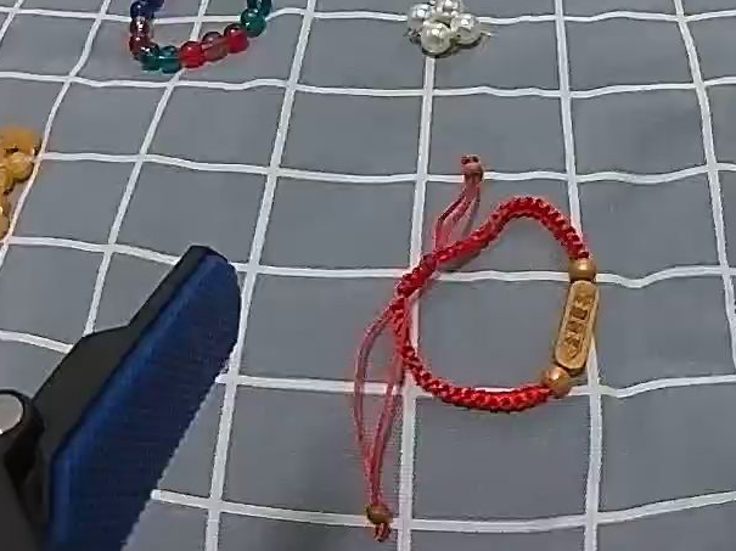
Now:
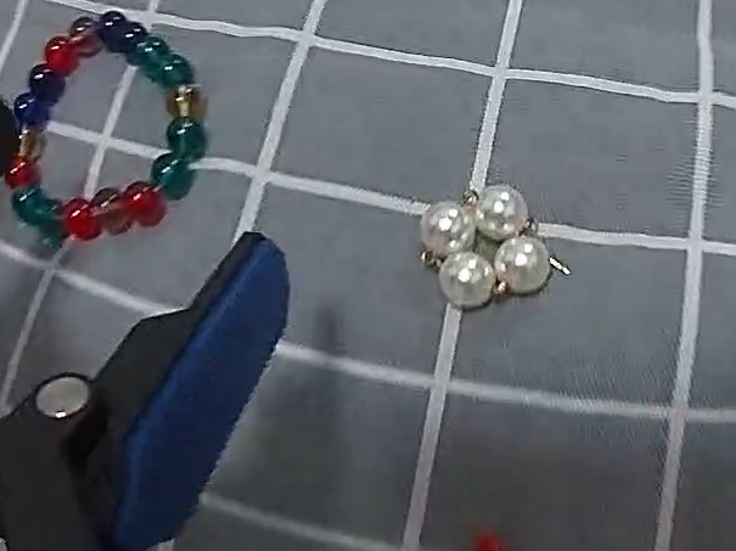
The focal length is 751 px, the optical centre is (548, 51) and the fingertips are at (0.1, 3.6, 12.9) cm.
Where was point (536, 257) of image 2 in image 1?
[473, 23]
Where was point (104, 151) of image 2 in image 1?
[200, 23]
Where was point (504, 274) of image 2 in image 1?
[456, 33]
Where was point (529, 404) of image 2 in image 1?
[481, 94]
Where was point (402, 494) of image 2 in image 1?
[414, 146]
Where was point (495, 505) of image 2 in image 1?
[469, 145]
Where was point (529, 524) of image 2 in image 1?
[491, 151]
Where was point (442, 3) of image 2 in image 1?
out of view
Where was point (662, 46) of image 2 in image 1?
out of view
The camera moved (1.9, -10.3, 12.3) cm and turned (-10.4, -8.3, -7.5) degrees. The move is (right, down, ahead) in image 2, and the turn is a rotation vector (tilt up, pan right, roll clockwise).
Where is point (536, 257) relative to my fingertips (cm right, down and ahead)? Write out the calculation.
Match in image 1: (473, 23)
Lens distortion: small
Without the rotation = (473, 23) rotated by (10.4, 8.3, 7.5) degrees = (595, -118)
Parallax in y = -118 - 257 = -375 px
Pixels from centre = -118 - 51 = -169 px
Depth = (focal length · move down - pixels from centre · move ahead) / parallax = (751 · (-10.3) - (-169) · 12.3) / (-375) = (-7735.3 - (-2078.7)) / (-375) = -5656.6 / (-375) = 15.1 cm
Right of the camera = (x - centre x) · depth / focal length = (536 - 548) · 15.1 / 751 = -0.2 cm
Down from the camera = (y - centre y) · depth / focal length = (257 - 51) · 15.1 / 751 = 4.1 cm
Offset = (right, down, depth) - fingertips = (-0.2, 4.1, 15.1) - (0.1, 3.6, 12.9) = (-0.3, 0.5, 2.2) cm
Is that point where the fingertips would close? no
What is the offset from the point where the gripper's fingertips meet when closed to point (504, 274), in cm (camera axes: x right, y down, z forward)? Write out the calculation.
Match in image 1: (456, 33)
Lens distortion: small
Without the rotation = (456, 33) rotated by (10.4, 8.3, 7.5) degrees = (577, -110)
Parallax in y = -110 - 274 = -384 px
Pixels from centre = -110 - 51 = -161 px
Depth = (focal length · move down - pixels from centre · move ahead) / parallax = (751 · (-10.3) - (-161) · 12.3) / (-384) = (-7735.3 - (-1980.3)) / (-384) = -5755 / (-384) = 15.0 cm
Right of the camera = (x - centre x) · depth / focal length = (504 - 548) · 15.0 / 751 = -0.9 cm
Down from the camera = (y - centre y) · depth / focal length = (274 - 51) · 15.0 / 751 = 4.5 cm
Offset = (right, down, depth) - fingertips = (-0.9, 4.5, 15.0) - (0.1, 3.6, 12.9) = (-1.0, 0.9, 2.1) cm
Is that point where the fingertips would close? no
